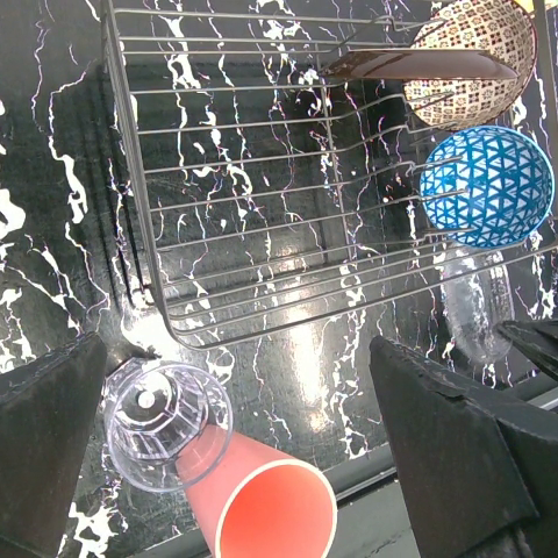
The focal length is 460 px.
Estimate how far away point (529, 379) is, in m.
0.589
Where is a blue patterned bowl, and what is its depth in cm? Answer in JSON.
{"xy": [503, 171], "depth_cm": 39.7}
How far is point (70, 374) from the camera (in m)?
0.116
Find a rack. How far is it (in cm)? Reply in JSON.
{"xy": [273, 183], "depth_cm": 42.3}
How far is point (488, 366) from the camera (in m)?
0.553
